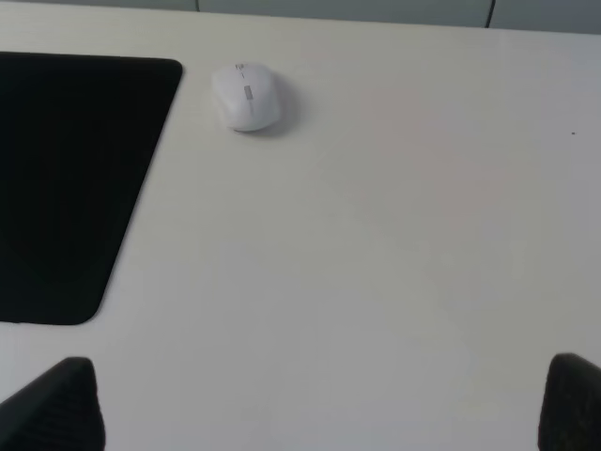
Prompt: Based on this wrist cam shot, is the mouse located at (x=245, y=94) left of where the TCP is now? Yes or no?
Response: Yes

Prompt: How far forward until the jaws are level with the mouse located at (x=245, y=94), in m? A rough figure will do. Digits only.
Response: 0.44

